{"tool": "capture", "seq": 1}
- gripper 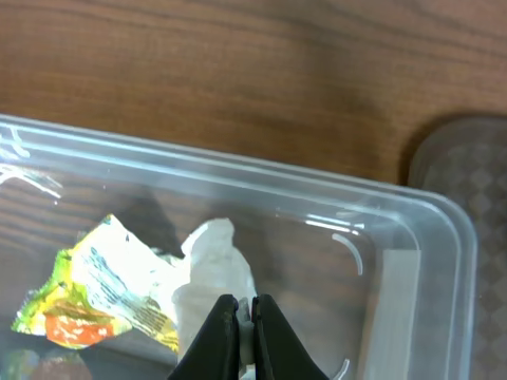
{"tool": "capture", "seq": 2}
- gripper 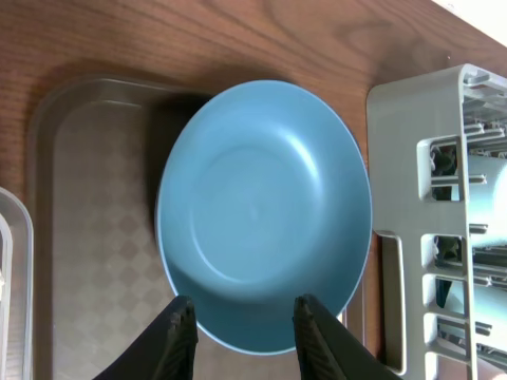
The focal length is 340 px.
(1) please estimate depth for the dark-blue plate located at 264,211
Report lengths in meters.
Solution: 0.303m
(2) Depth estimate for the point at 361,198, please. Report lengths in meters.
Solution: 0.314m
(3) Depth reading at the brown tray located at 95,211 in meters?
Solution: 0.225m
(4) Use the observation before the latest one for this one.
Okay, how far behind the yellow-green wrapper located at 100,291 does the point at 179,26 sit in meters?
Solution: 0.077m
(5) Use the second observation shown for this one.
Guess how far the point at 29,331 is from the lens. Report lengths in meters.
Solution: 0.198m
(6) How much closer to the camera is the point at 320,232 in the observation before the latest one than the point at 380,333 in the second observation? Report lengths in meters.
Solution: 0.160m
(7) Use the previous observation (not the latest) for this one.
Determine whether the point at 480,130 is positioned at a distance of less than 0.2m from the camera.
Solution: No
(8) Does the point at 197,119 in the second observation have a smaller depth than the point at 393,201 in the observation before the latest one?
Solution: No
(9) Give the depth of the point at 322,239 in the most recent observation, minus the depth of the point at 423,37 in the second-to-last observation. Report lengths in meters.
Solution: 0.065m
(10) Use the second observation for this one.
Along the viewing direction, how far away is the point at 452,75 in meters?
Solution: 0.328m
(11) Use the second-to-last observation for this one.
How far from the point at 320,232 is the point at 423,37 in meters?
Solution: 0.167m
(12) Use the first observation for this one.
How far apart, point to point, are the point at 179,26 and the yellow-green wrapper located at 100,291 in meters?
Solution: 0.209m
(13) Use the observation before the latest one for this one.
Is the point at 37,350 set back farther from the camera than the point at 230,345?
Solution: Yes
